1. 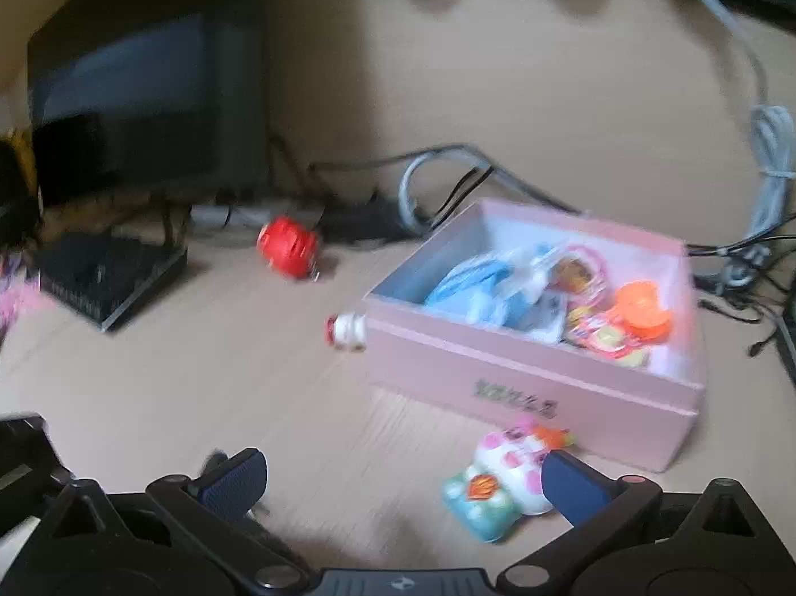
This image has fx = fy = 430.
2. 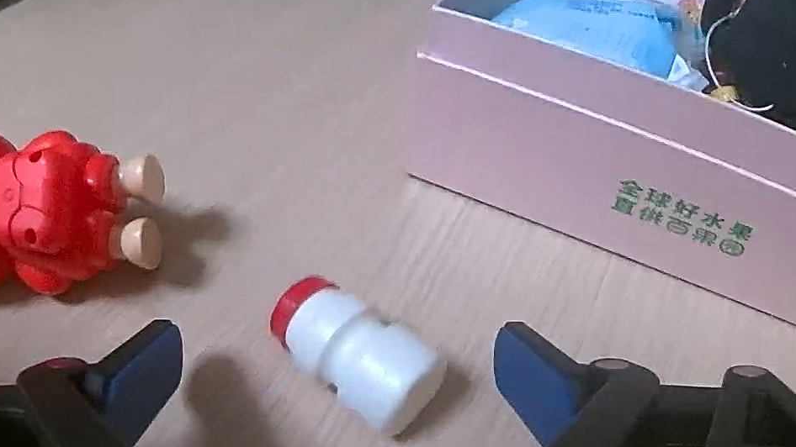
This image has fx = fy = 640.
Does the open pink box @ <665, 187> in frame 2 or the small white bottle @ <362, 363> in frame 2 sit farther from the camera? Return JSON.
{"answer": "open pink box"}
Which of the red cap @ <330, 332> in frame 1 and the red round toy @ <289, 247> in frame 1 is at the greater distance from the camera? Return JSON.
{"answer": "red round toy"}
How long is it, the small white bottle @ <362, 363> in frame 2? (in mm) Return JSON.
{"answer_mm": 45}
